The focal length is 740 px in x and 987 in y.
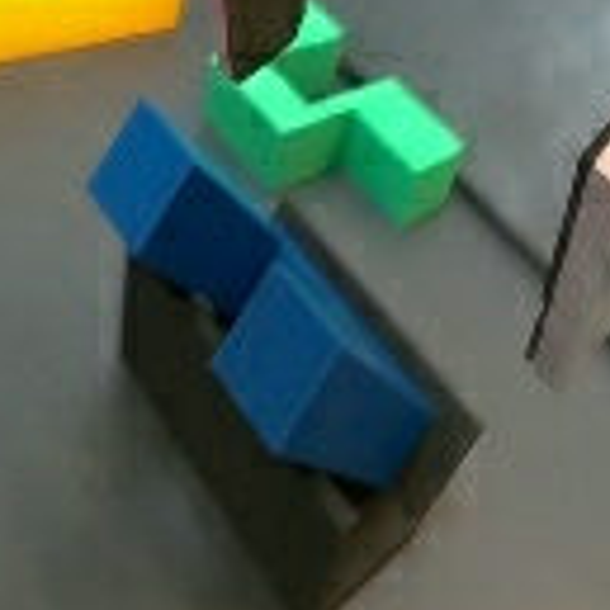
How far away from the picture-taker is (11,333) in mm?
301

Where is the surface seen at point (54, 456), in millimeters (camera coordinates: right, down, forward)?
(-90, 41, 273)

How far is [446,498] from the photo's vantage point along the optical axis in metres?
0.307

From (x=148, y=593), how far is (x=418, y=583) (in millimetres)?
100

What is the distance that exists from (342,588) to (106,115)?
23.9cm

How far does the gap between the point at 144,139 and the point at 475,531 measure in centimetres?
17.4

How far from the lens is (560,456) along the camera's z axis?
0.339 metres

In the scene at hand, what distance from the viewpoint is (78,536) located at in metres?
0.256

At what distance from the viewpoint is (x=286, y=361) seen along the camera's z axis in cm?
20.8

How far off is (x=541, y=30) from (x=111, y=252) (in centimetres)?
27.9

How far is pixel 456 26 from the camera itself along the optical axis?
0.472 m

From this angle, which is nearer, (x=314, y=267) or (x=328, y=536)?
(x=328, y=536)

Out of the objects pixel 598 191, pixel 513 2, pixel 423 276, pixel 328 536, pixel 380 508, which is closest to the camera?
pixel 598 191

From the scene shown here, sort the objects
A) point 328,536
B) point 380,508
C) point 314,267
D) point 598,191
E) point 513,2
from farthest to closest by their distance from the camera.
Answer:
point 513,2
point 314,267
point 380,508
point 328,536
point 598,191

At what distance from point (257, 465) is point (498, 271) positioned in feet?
0.702

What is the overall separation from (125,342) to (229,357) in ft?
0.322

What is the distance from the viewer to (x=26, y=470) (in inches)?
10.48

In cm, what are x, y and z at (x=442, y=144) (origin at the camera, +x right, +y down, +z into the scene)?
(7.8, -6.9, 41.9)

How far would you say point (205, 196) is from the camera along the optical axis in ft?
0.807

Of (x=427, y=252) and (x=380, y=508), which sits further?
(x=427, y=252)

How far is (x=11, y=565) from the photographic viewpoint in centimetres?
24.5

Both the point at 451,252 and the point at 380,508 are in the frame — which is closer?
the point at 380,508

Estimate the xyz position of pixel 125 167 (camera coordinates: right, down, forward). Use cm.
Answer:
(-5.8, -3.3, 24.5)
